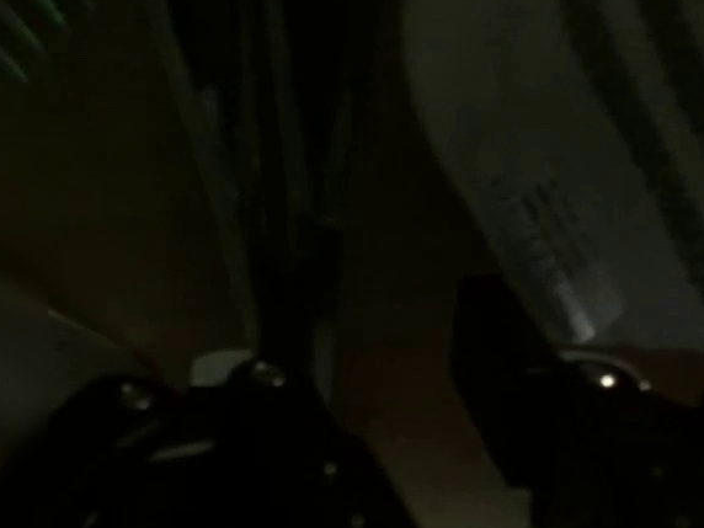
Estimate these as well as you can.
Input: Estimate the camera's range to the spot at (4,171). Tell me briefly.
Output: 0.169 m, roughly.
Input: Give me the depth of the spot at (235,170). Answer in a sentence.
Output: That's 0.162 m.
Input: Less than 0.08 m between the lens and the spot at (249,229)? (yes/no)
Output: no
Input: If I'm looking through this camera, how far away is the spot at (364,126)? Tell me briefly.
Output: 0.169 m or so.
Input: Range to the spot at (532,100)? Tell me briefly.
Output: Estimated at 0.153 m.
